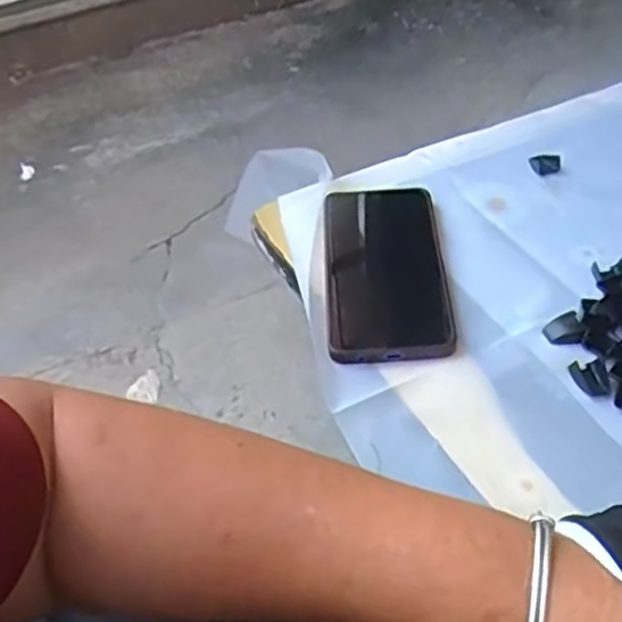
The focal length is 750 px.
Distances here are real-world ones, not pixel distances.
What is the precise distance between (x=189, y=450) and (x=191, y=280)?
959 millimetres

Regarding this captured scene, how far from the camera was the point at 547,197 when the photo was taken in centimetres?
55.8

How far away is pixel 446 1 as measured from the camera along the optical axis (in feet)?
5.912

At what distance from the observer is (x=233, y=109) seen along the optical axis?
1.545m

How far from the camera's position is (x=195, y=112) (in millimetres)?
1522

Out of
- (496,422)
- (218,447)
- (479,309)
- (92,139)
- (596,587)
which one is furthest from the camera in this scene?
(92,139)

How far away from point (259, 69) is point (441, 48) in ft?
1.276

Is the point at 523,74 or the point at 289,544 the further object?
the point at 523,74

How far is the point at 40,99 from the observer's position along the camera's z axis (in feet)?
5.221

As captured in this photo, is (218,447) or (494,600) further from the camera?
(218,447)

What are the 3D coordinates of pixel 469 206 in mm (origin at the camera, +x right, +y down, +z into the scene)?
(117, -77, 555)

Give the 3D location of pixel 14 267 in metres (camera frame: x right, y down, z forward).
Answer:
(-0.488, -0.069, 1.288)

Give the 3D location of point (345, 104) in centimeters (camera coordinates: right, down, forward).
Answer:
(7.0, -41.5, 154.2)

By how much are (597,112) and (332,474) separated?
466mm

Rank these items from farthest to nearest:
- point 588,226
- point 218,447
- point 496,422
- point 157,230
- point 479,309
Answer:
point 157,230 > point 588,226 > point 479,309 > point 496,422 > point 218,447

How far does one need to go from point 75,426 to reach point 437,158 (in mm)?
403

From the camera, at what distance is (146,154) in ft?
4.789

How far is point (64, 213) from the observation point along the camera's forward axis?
4.396 ft

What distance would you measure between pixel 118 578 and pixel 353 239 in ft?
1.093

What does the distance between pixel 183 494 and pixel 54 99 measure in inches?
57.14

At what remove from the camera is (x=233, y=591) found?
10.94 inches

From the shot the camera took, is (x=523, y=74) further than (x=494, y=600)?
Yes

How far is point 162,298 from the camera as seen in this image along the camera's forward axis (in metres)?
1.220
